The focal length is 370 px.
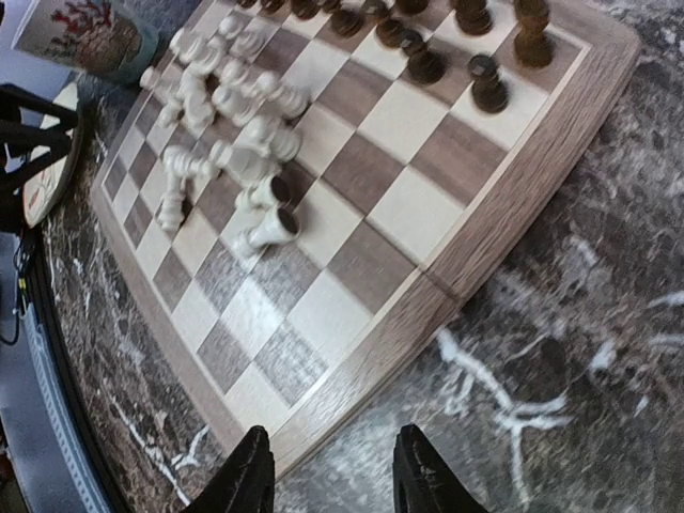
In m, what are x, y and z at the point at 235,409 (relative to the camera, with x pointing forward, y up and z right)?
(0.174, -0.079, -0.050)

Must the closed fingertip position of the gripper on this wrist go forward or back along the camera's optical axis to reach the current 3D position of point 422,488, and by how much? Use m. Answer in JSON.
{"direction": "back", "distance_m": 0.028}

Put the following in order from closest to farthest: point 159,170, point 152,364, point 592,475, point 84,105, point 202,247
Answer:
point 592,475, point 202,247, point 159,170, point 152,364, point 84,105

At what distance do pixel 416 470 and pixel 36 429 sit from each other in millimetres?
586

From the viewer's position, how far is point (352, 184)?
6.13 inches

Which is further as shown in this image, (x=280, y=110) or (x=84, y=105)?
(x=84, y=105)

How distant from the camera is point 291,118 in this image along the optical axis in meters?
0.17

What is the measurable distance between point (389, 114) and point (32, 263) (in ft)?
1.74

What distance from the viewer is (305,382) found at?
0.16m

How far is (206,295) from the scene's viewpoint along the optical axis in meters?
0.19

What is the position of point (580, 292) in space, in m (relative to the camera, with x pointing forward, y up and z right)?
(0.130, -0.015, 0.105)

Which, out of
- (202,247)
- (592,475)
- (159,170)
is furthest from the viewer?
(159,170)

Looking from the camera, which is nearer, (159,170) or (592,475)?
(592,475)

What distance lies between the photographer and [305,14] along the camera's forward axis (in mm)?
178

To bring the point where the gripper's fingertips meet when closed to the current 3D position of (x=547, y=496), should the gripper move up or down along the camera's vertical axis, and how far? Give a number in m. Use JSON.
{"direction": "down", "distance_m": 0.057}

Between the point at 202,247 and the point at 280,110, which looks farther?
the point at 202,247

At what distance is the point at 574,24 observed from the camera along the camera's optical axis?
0.11m

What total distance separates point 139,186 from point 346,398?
0.20 m

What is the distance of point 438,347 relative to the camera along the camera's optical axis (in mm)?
157

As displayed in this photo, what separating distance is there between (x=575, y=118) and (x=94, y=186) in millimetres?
348

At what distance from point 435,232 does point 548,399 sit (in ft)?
0.29

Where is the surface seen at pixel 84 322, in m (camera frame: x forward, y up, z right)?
(0.311, -0.066, -0.251)

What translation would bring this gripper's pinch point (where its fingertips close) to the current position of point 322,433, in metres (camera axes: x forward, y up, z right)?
(0.056, -0.026, -0.005)

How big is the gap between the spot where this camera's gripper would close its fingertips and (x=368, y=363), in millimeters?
53

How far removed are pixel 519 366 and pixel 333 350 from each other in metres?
0.08

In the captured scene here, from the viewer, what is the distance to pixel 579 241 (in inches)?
5.22

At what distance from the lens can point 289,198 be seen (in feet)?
0.55
